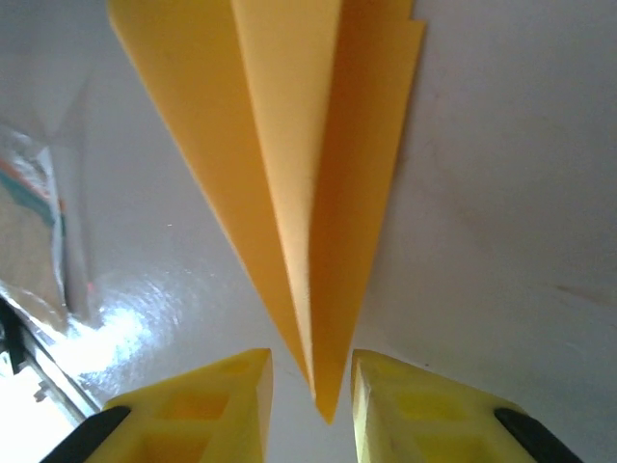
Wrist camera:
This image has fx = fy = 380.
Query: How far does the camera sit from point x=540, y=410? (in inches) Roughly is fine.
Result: 3
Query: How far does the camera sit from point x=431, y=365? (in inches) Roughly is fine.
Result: 4
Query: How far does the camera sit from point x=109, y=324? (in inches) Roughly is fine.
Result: 8
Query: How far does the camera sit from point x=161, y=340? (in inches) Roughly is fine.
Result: 7
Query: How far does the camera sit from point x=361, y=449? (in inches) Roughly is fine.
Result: 3
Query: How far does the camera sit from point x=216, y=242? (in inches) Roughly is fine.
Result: 5
